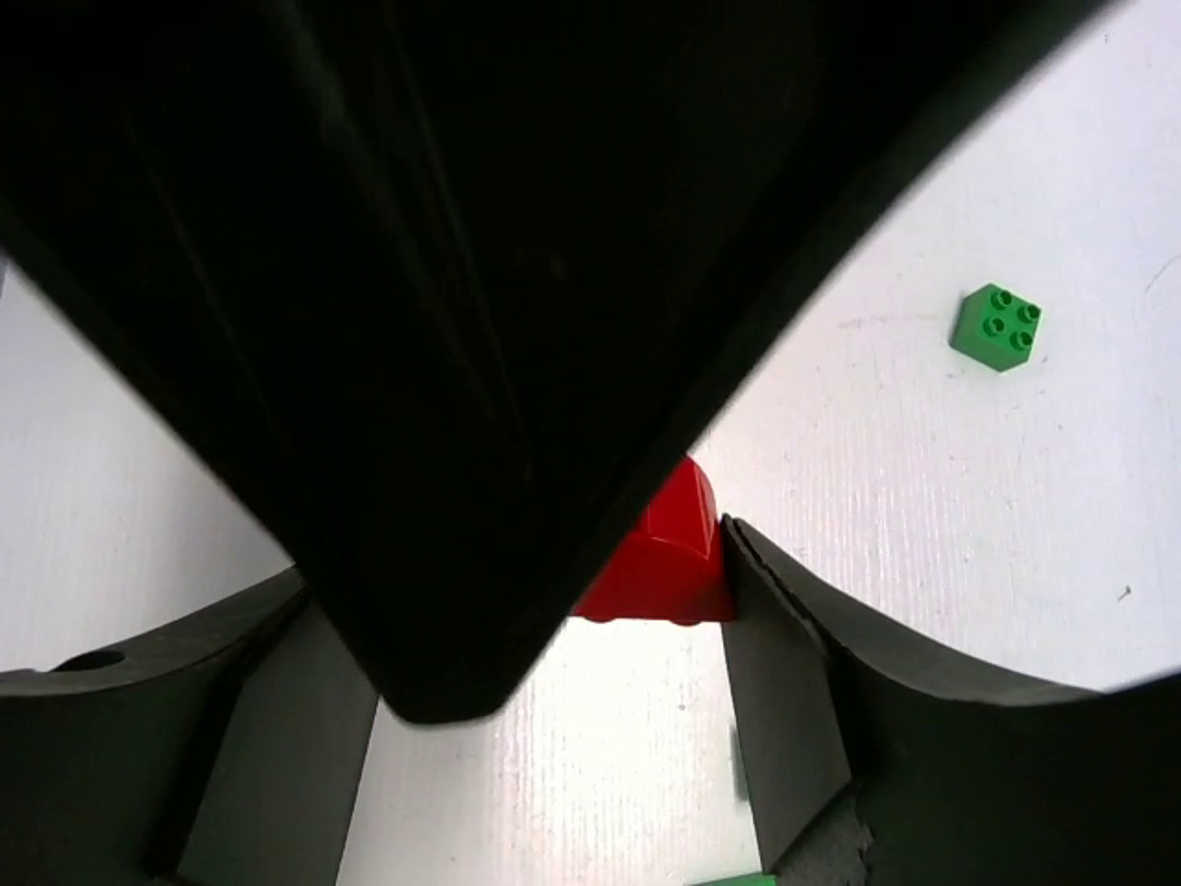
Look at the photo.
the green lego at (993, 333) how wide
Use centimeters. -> The breadth of the green lego at (993, 333) is about 3.8 cm.
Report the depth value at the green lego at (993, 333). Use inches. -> The distance from the camera to the green lego at (993, 333) is 14.4 in.
